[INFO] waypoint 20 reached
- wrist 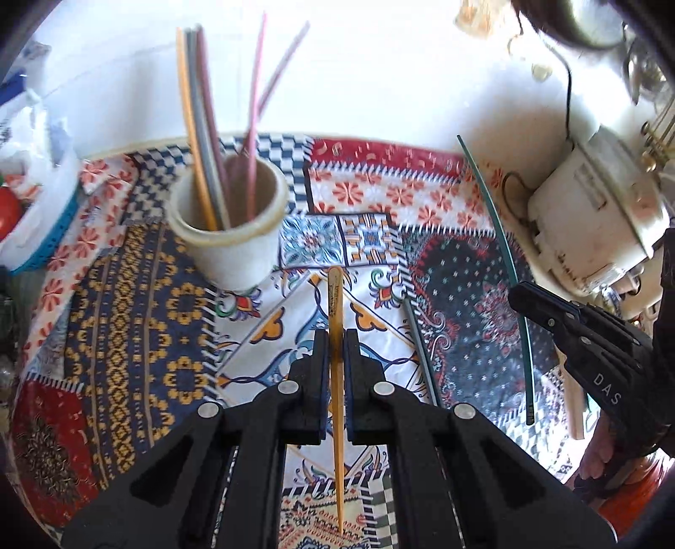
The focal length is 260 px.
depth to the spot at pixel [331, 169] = 33.1 centimetres
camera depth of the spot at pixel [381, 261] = 27.9 centimetres
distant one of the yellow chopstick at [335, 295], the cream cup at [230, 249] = the cream cup
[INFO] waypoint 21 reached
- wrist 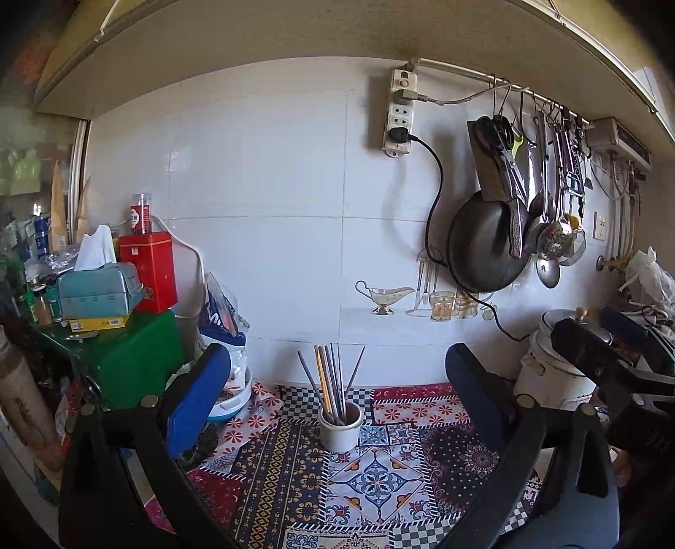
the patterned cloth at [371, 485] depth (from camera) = 36.6 centimetres
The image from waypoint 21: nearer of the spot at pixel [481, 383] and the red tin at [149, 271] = the spot at pixel [481, 383]
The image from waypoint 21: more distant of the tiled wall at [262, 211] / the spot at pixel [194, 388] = the tiled wall at [262, 211]
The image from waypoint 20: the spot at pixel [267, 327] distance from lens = 22.0 centimetres
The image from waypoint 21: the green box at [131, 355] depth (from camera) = 38.0 centimetres
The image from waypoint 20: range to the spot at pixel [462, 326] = 26.7 centimetres
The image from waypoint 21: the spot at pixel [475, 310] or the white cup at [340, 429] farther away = the spot at pixel [475, 310]
